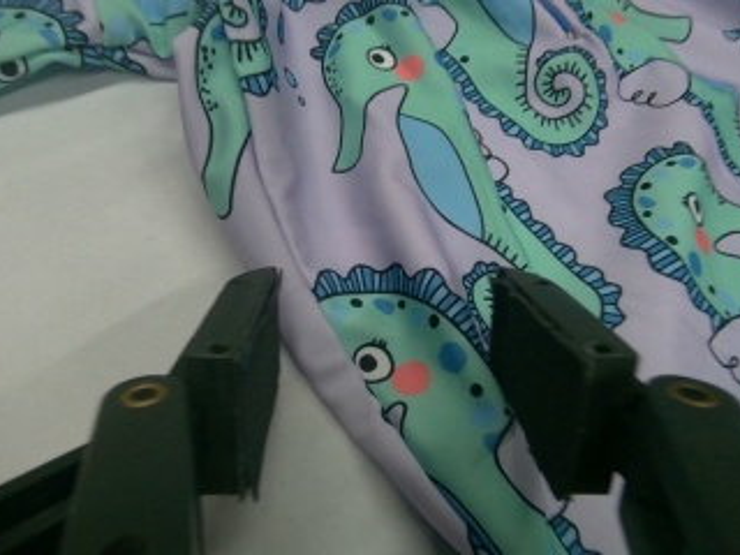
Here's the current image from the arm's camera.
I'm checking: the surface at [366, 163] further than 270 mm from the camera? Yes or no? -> No.
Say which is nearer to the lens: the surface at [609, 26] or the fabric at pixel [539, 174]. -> fabric at pixel [539, 174]
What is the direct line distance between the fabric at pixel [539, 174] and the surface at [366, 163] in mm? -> 58
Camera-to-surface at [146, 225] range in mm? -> 118
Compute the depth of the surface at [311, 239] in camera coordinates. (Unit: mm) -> 104
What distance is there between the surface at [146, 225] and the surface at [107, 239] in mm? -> 9
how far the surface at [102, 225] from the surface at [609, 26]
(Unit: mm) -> 185
